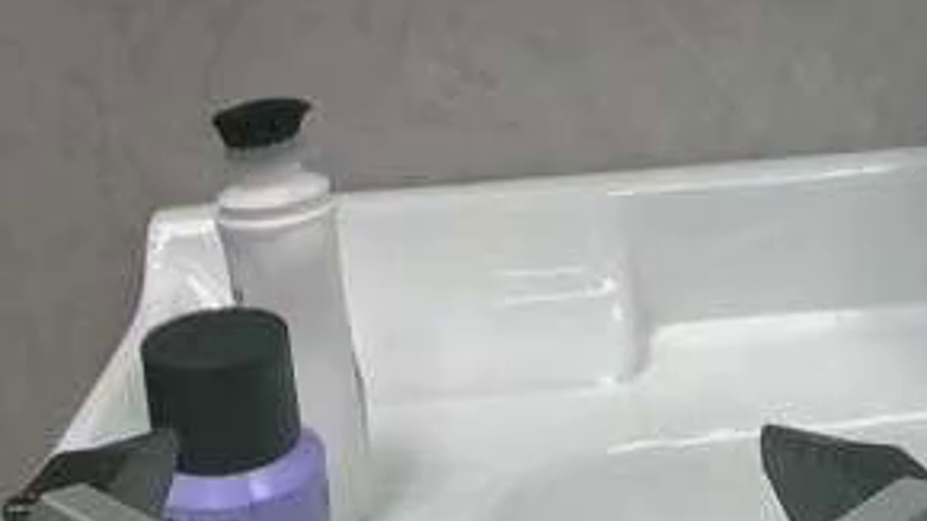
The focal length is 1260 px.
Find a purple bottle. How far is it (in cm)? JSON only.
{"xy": [250, 497], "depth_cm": 27.2}
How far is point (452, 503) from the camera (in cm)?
42.4
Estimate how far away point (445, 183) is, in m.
0.57
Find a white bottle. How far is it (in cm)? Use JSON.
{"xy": [279, 212], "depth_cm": 38.9}
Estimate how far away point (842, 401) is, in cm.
48.4
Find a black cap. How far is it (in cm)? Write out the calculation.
Position in the image: (222, 378)
Edges: (147, 401), (292, 383)
Apparent size = √((292 − 147)² + (401 − 383)²) = 146 px
True size ≈ 3.2 cm
Distance = focal length × true size / apparent size = 1260 × 3.2 / 146 = 27.6 cm
